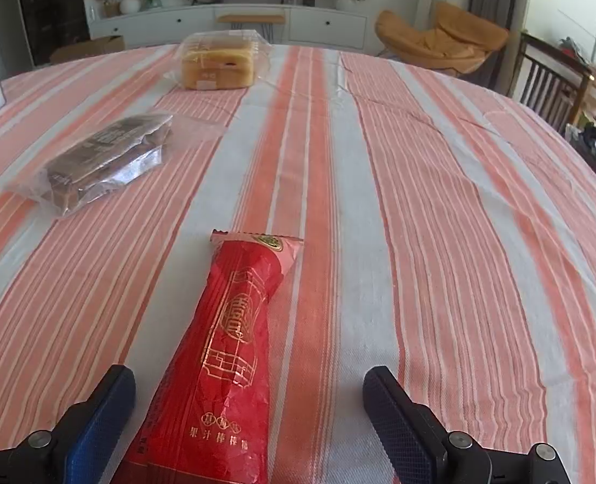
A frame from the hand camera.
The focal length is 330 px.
the red snack packet depth value:
8.3 centimeters
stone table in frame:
no
less depth (the point at x=163, y=396 vs the point at x=470, y=66):
the point at x=163, y=396
